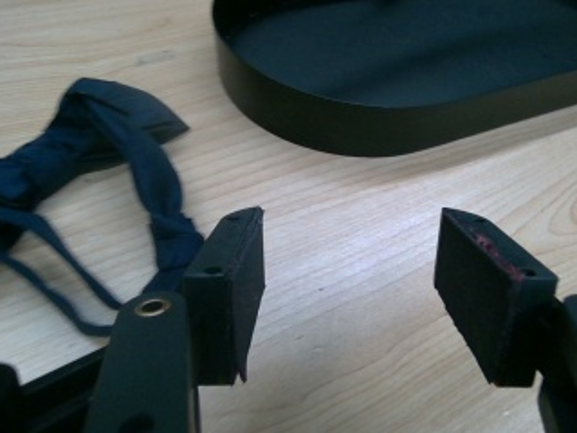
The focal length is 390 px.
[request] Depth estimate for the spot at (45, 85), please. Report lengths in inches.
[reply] approx. 8.1 in
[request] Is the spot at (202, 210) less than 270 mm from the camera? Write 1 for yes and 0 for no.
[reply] 1
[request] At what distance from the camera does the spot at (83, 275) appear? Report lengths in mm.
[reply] approx. 134 mm
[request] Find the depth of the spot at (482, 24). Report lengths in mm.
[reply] approx. 262 mm
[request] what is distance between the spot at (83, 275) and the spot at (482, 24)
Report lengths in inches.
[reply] approx. 11.2 in
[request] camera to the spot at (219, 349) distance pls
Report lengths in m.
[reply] approx. 0.072 m
